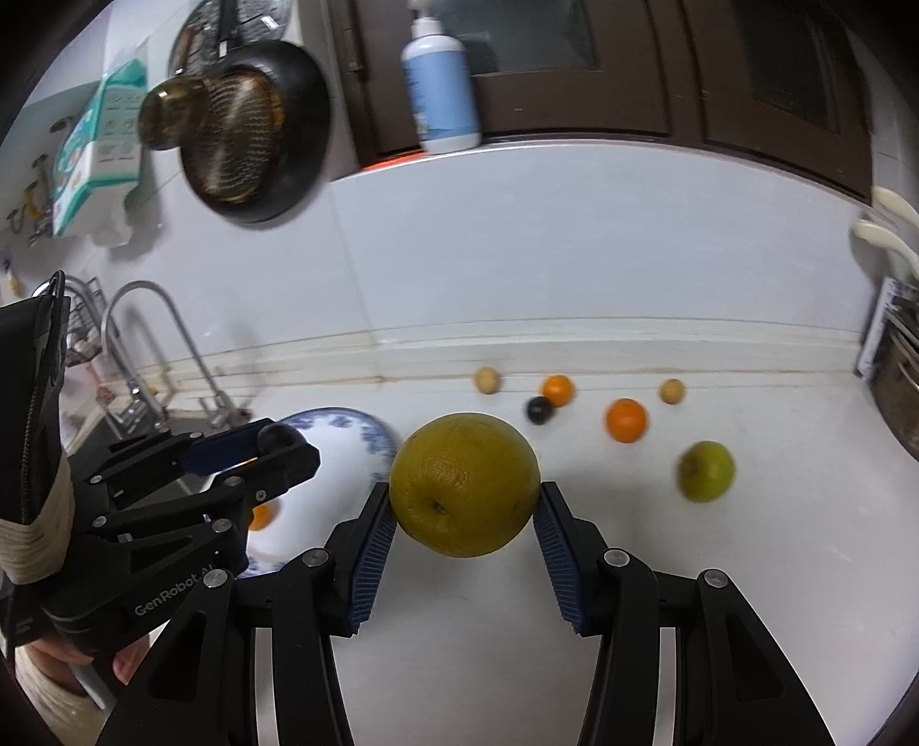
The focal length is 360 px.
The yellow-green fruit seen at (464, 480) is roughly five centimetres across.
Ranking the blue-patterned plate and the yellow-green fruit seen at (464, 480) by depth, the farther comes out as the blue-patterned plate.
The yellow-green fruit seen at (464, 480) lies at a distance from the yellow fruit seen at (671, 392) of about thirty centimetres.
